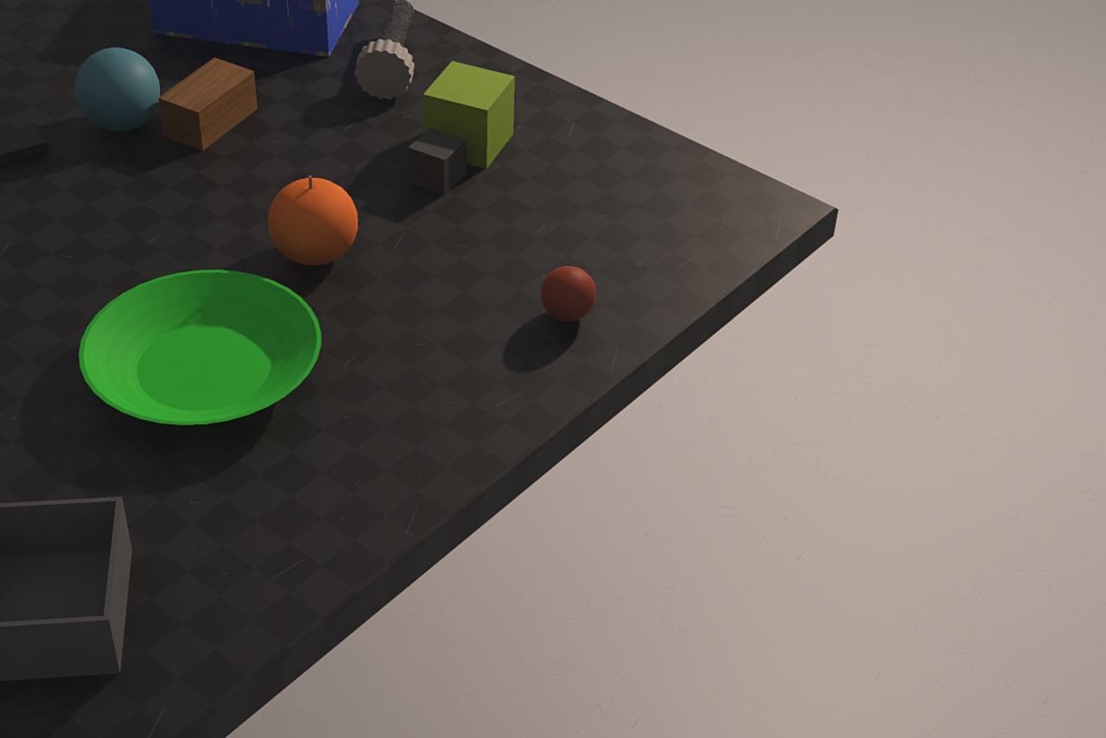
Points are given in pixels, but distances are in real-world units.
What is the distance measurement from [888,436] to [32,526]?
1.423 meters

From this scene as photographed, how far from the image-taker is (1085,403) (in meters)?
2.283

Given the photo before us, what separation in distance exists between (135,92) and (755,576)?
39.76 inches

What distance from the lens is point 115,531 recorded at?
98.6 centimetres

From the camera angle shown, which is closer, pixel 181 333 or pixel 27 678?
pixel 27 678

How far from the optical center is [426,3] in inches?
119.18

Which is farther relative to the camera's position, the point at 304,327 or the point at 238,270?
the point at 238,270

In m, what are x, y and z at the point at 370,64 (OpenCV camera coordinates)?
(-0.152, -0.254, 1.409)

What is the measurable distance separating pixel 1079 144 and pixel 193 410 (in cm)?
200.8

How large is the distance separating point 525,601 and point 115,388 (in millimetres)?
932

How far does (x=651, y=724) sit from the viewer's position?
1857 millimetres

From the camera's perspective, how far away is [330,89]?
143.9 cm

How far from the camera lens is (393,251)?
1.273 m

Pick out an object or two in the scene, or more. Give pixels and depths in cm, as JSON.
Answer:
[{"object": "cube", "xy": [472, 109], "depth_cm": 132.8}, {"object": "ball", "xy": [568, 294], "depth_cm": 119.1}]

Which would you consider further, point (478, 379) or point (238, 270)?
point (238, 270)

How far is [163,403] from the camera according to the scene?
44.58 inches

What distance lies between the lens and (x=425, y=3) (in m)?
3.027

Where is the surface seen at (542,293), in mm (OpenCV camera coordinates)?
(-8, -54, 1204)
